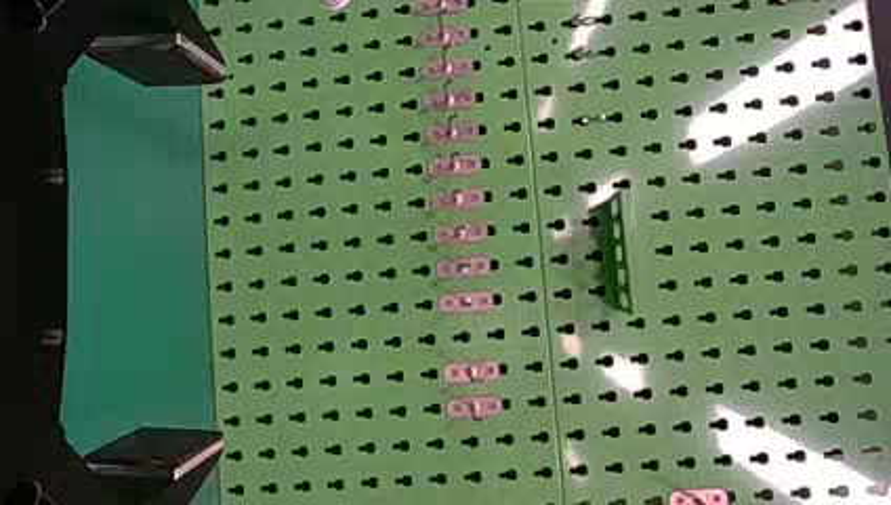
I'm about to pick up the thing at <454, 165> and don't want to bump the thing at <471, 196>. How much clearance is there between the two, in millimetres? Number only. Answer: 21
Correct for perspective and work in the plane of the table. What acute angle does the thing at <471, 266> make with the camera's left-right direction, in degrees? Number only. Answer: 0
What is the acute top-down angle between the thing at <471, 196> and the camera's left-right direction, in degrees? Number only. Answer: 0
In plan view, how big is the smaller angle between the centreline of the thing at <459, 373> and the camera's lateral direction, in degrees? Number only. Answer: 1
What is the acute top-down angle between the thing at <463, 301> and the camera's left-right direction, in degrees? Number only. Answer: 0
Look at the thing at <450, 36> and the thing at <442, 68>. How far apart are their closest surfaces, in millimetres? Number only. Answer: 22
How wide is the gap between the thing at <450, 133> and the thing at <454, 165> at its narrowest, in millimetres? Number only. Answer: 20
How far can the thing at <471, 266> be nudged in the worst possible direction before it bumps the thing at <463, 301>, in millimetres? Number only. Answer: 24
